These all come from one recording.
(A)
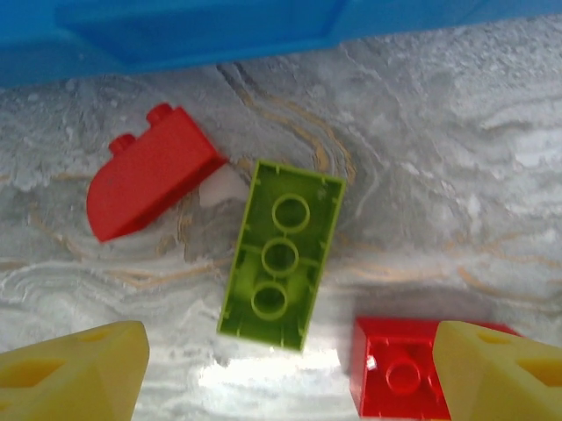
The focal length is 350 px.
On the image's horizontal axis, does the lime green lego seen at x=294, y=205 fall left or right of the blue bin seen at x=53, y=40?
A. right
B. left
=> A.
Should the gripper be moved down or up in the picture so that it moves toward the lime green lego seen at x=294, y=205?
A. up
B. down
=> A.
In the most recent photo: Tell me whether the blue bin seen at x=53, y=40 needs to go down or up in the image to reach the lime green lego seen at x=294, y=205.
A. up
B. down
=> B.
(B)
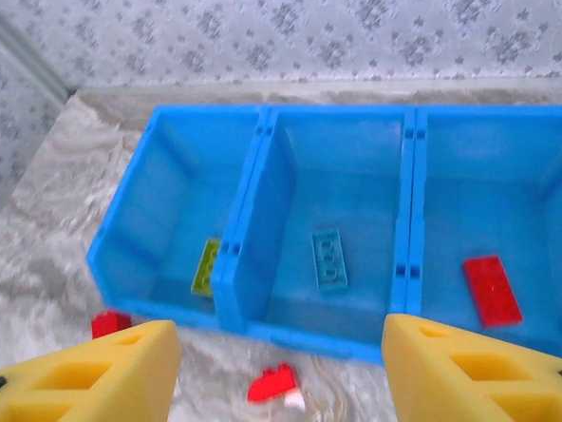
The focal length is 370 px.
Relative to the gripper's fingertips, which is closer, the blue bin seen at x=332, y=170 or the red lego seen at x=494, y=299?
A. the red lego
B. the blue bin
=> A.
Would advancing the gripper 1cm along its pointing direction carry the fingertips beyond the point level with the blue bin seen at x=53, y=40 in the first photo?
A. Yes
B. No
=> B.
